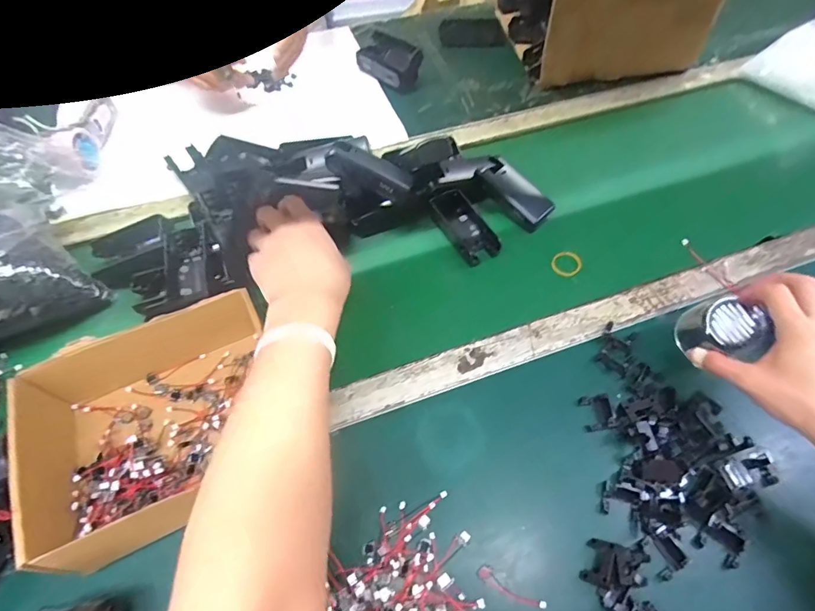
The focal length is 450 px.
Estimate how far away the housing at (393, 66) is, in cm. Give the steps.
Edges: (357, 51), (417, 80)
Physical size ≈ 10.7 cm
Size in pixels = √((417 - 357)² + (80 - 51)²) = 67 px
Distance from the camera = focal length × physical size / size in pixels = 450 × 10.7 / 67 = 71.9 cm
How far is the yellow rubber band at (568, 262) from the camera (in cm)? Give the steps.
Edges: (550, 264), (582, 264)
Physical size ≈ 4.1 cm
Size in pixels = 582 - 550 = 32 px
Distance from the camera = focal length × physical size / size in pixels = 450 × 4.1 / 32 = 57.7 cm
